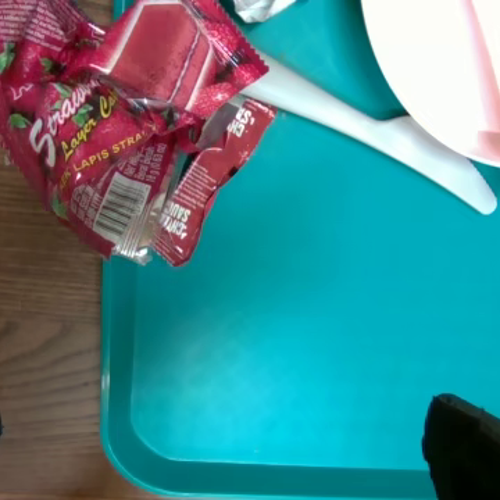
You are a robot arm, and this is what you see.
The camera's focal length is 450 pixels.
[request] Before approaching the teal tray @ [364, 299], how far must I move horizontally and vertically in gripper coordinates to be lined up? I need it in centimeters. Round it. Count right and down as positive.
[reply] 9, 6
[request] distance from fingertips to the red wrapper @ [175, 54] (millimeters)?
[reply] 140
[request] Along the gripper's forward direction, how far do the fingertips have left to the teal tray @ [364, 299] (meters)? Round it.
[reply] 0.14
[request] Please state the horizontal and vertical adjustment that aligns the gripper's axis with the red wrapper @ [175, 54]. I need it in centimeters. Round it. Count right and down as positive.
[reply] -1, -6
